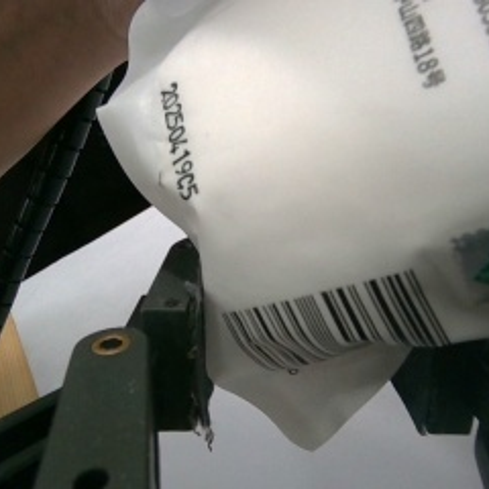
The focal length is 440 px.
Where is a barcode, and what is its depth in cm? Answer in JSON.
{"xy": [292, 333], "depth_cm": 7.4}
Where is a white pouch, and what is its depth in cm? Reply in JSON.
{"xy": [410, 157], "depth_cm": 5.9}
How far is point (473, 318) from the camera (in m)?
0.07
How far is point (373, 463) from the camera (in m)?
0.16
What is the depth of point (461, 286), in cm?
6.3
